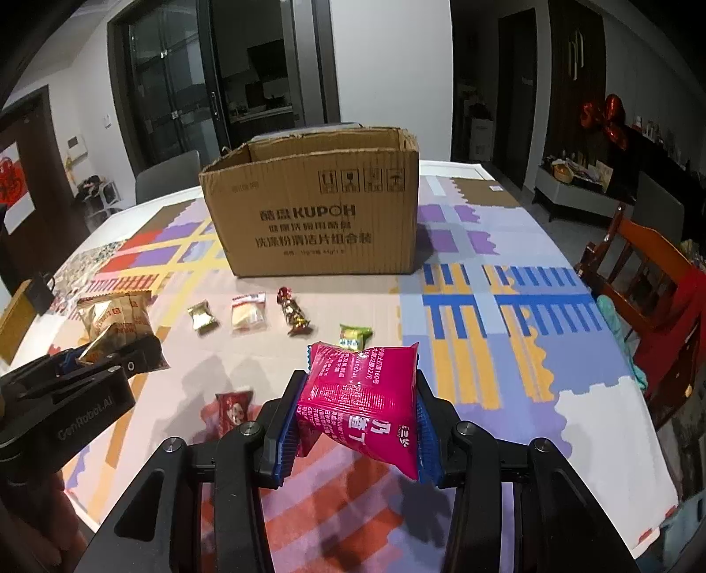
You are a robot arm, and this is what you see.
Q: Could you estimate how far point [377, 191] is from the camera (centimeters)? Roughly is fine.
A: 24 cm
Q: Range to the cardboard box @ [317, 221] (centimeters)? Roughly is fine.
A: 27 cm
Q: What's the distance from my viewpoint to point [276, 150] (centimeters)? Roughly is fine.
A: 34 cm
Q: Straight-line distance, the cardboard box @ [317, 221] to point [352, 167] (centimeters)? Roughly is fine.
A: 7 cm
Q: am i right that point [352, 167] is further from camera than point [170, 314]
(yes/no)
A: no
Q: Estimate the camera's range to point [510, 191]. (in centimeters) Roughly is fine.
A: 223 cm
